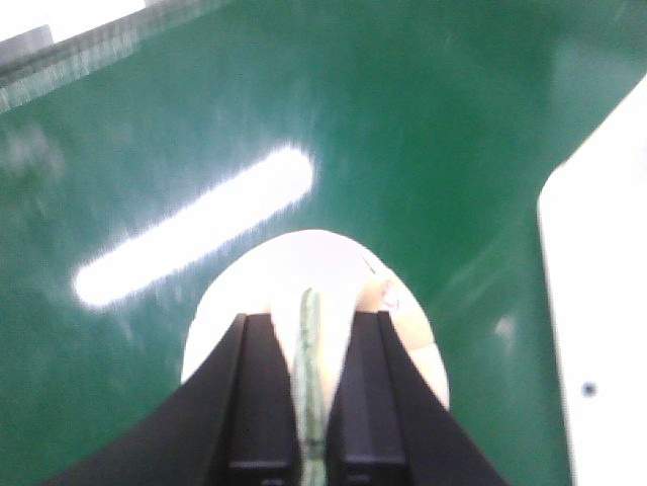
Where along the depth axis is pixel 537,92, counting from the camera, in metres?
approximately 0.294 metres
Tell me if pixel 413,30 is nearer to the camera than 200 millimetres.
no
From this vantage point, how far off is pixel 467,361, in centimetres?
approximately 22.2 centimetres
